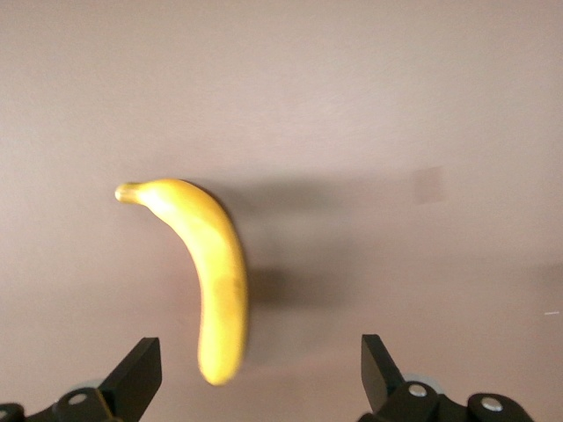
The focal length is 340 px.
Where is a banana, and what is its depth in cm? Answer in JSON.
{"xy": [179, 202], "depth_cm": 26.8}
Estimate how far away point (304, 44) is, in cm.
26.6
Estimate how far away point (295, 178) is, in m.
0.285
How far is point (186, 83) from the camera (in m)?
0.275
